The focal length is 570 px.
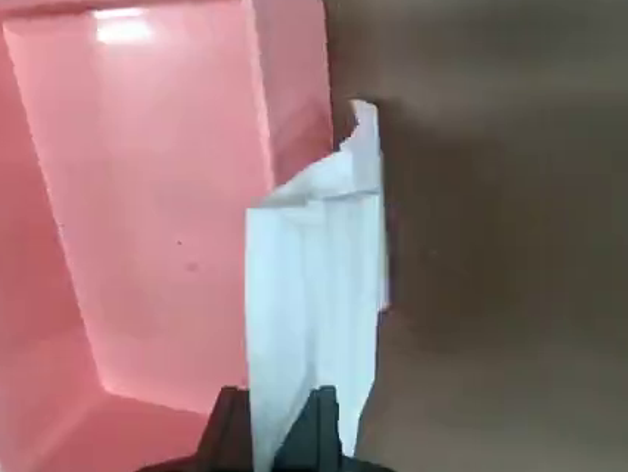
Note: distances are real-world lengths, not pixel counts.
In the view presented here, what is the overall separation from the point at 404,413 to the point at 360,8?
25.4 cm

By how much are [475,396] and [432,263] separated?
0.094 metres

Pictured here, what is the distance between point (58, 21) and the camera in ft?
1.145

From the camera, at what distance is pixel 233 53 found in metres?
0.317

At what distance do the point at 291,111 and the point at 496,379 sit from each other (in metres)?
0.210

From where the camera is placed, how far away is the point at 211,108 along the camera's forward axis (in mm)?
336

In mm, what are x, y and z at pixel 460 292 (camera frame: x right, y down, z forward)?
(85, 33, 330)

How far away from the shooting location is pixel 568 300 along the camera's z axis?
1.015 feet

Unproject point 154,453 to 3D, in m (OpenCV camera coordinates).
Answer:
(-0.117, 0.159, 0.414)

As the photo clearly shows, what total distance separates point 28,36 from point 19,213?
0.117 metres

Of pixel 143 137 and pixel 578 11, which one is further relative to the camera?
pixel 143 137

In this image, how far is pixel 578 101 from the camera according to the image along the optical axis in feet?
0.881

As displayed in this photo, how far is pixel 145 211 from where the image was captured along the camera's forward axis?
0.385 m

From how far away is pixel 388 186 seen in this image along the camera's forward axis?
320mm

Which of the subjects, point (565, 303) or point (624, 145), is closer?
point (624, 145)

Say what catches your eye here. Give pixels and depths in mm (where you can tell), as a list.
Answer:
- tissue (319,300)
- tray (131,202): 386 mm

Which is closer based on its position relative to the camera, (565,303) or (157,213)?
(565,303)

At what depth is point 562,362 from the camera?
325 millimetres
